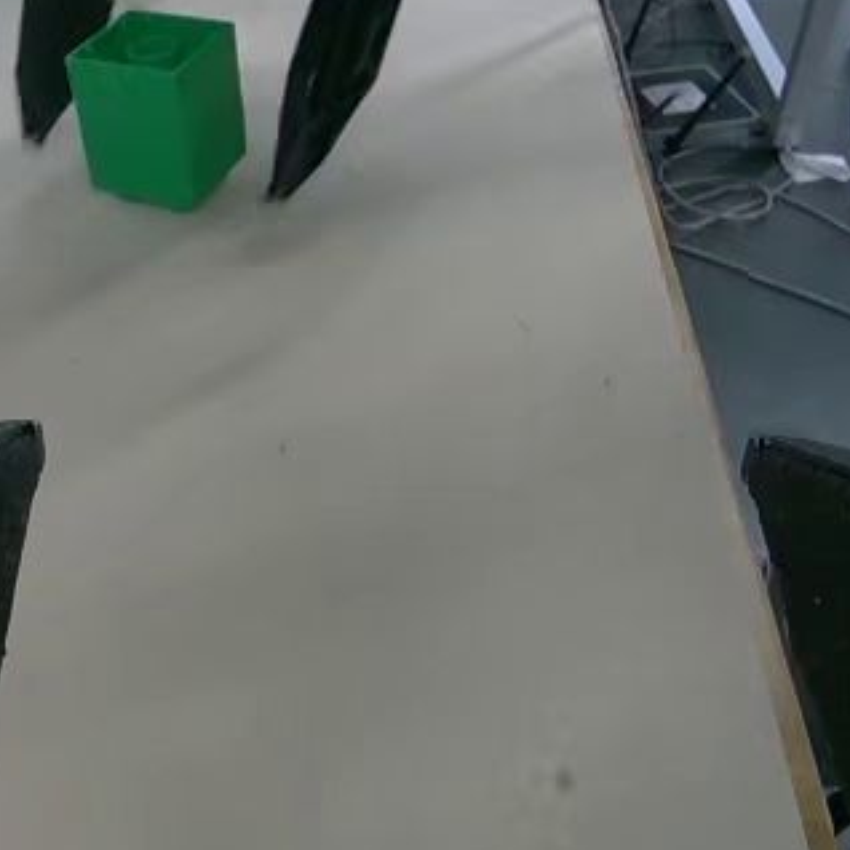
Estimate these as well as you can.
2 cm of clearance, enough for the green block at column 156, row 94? nope
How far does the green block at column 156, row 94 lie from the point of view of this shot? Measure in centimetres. I'd estimate 27.7 cm.
